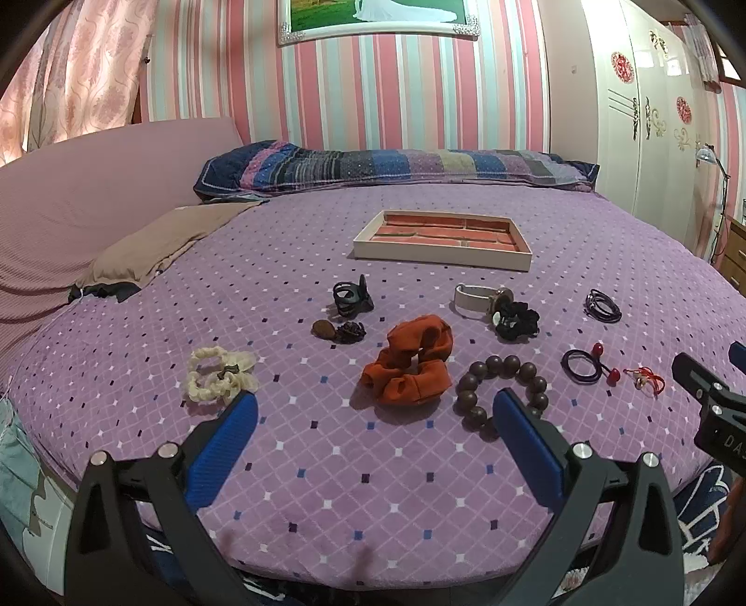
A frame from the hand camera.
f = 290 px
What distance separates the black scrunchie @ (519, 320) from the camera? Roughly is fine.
Around 13 inches.

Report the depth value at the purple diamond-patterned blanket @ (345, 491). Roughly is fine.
Around 8 inches.

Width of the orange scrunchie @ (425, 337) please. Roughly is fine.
Around 4 inches.

